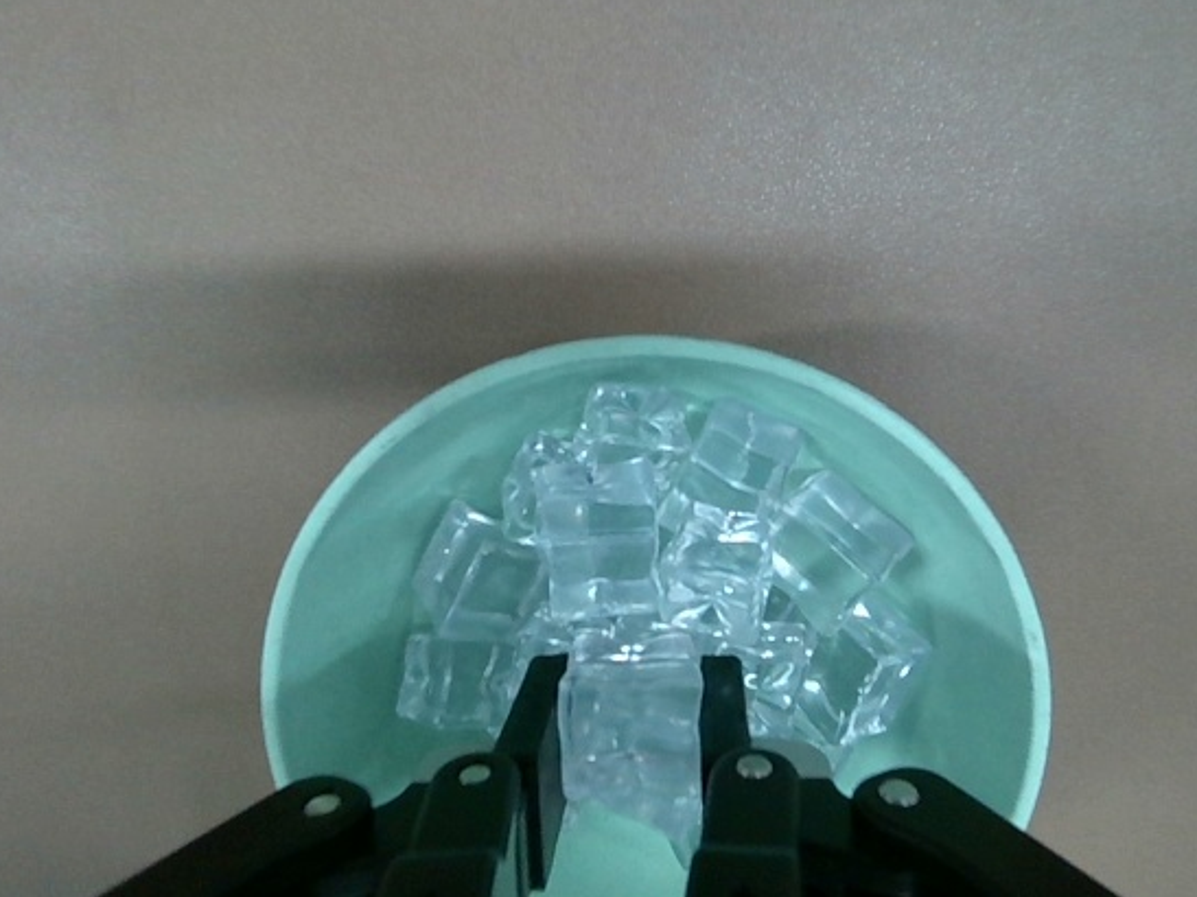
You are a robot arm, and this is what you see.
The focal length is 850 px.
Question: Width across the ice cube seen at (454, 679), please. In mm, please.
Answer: roughly 20 mm

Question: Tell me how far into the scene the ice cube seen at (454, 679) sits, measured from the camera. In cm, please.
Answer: roughly 17.0 cm

